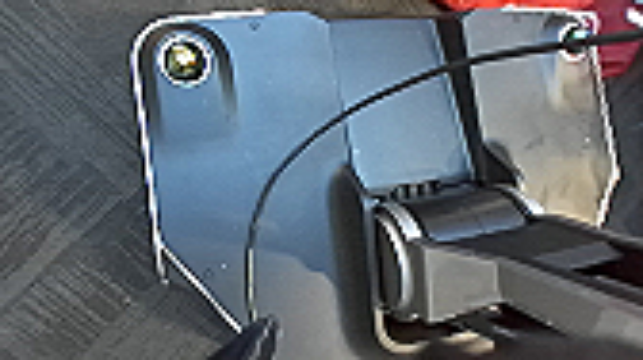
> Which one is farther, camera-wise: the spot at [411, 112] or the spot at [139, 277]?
spot at [139, 277]
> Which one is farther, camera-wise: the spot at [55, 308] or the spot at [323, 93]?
spot at [55, 308]
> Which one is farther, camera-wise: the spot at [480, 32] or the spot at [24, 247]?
spot at [24, 247]
